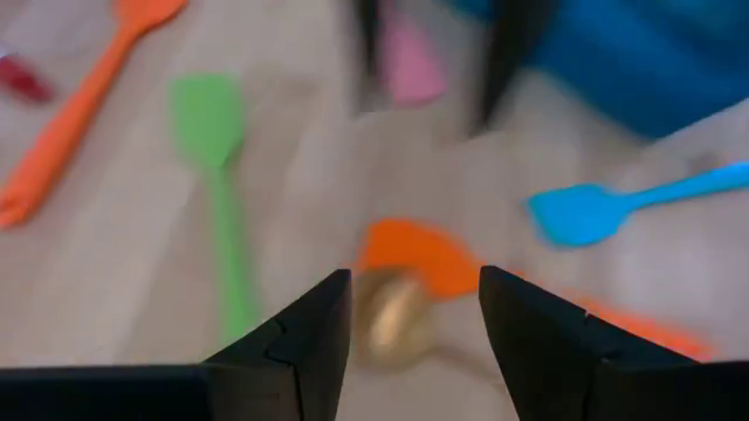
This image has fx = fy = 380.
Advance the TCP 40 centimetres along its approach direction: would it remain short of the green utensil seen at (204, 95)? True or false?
False
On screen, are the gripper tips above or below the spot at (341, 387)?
Above
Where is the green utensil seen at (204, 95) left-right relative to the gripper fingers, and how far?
12 centimetres left
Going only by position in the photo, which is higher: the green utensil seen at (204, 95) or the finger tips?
The green utensil seen at (204, 95)
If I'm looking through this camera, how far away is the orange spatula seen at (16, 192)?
19 centimetres
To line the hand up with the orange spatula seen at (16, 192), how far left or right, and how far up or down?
19 centimetres left; 0 centimetres up
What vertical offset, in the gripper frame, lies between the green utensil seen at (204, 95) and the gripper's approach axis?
5 centimetres up
